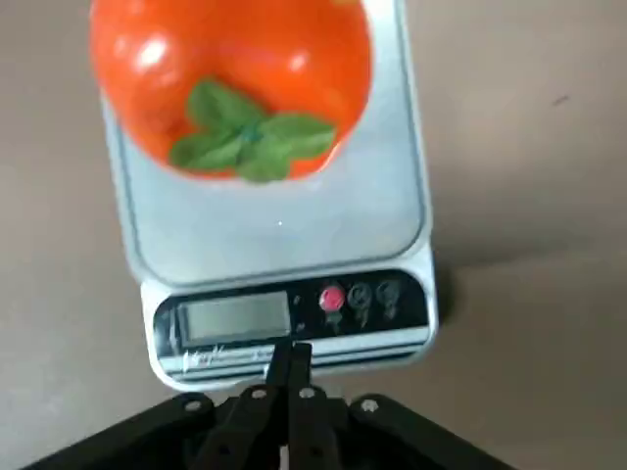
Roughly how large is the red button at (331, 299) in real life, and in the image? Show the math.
Real size ≈ 1.3 cm
Opposite edges: (319, 299), (345, 299)
Size in the image = 345 - 319 = 26 px
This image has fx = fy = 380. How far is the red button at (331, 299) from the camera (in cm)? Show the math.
Distance from the camera = focal length · real size / size in the image = 380 · 1.3 / 26 = 19.0 cm
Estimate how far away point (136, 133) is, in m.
0.116
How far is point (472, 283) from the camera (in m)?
0.216
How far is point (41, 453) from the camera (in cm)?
21.1
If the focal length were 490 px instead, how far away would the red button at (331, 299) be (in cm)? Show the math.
Distance from the camera = focal length · real size / size in the image = 490 · 1.3 / 26 = 24.5 cm
